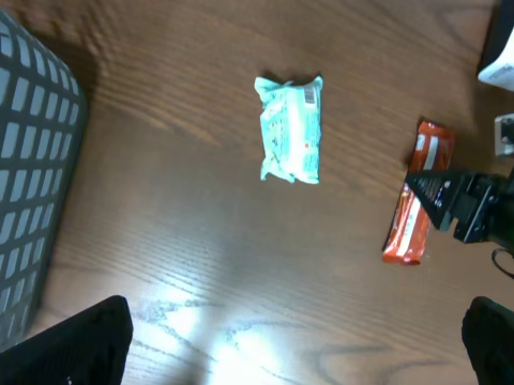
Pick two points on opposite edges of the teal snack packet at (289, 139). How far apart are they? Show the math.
Actual size ≈ 11.5 cm
Opposite edges: (289, 81), (289, 181)
Size in pixels = 181 − 81 = 100 px
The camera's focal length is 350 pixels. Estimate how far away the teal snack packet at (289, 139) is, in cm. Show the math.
Distance = focal length × actual size / size in pixels = 350 × 11.5 / 100 = 40.2 cm
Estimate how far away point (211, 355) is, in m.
0.43
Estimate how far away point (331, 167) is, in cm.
43.2
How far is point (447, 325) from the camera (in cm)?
45.6
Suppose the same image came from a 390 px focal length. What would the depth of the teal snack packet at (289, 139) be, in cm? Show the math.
Distance = focal length × actual size / size in pixels = 390 × 11.5 / 100 = 44.9 cm
